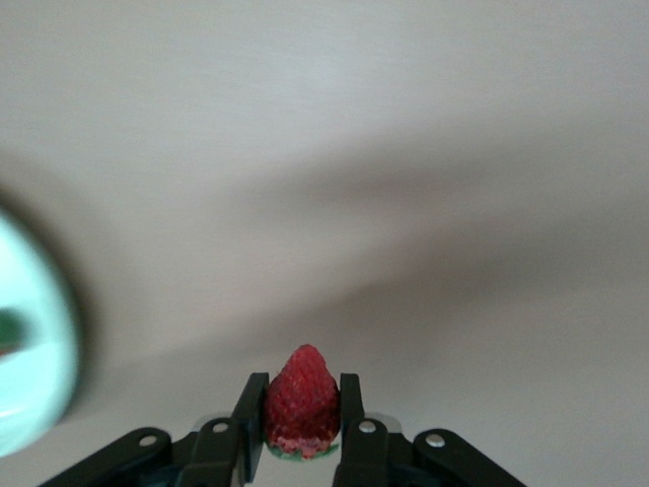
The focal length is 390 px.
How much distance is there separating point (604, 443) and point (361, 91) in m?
0.263

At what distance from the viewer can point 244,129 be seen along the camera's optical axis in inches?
8.09

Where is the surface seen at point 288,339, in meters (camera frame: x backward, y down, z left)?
(-0.240, 0.056, 0.024)

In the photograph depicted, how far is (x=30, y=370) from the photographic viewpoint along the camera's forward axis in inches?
9.86

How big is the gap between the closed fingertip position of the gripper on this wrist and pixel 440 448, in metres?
0.072

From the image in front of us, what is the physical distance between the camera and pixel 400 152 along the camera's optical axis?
0.204 m

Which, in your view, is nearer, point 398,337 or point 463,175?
point 463,175

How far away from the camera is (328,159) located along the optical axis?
0.680 ft

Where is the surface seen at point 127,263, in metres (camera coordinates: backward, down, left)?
(-0.232, 0.009, 0.119)

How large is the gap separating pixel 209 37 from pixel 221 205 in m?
0.085

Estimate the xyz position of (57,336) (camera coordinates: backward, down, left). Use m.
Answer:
(-0.223, 0.051, 0.155)

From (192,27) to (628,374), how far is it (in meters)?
0.311

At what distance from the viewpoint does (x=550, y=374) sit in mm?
236

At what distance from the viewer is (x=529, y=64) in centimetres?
18.8

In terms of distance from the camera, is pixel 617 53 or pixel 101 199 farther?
pixel 101 199

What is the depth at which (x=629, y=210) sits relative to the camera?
205 millimetres

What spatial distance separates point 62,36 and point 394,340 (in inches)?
9.52

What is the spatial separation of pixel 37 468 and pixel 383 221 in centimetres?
30.5

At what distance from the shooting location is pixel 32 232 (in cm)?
22.9

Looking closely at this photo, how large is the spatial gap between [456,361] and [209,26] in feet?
0.750

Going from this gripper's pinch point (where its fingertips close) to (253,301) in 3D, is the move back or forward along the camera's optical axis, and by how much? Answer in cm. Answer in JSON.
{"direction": "forward", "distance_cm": 7.0}

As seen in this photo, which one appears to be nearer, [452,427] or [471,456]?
[471,456]

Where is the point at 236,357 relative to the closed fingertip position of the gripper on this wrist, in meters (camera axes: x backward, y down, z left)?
(-0.082, 0.007, 0.047)

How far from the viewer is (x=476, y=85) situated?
0.192 metres

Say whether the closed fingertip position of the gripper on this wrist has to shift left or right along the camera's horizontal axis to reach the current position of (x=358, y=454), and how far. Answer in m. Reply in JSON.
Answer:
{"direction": "right", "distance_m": 0.018}

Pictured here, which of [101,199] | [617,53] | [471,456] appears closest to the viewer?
[471,456]

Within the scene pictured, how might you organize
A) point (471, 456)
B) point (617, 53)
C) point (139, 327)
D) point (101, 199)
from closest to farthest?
point (471, 456)
point (617, 53)
point (101, 199)
point (139, 327)
